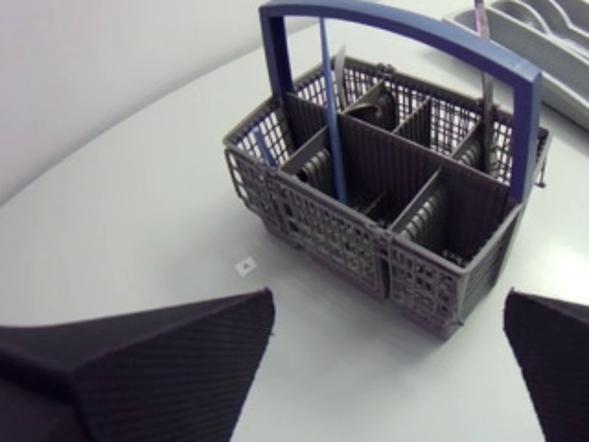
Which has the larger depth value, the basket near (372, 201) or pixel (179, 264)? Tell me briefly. As for the basket near (372, 201) and pixel (179, 264), the farther away is pixel (179, 264).
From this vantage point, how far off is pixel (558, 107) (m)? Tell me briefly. Relative to the camera, pixel (558, 107) sits at a depth of 0.422 metres.
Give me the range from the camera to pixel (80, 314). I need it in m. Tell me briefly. Pixel (80, 314) lies at roughly 0.410 metres from the camera.
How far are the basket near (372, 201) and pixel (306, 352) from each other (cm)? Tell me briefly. The basket near (372, 201) and pixel (306, 352) sit about 13.8 centimetres from each other.
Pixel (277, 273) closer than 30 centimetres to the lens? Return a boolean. false
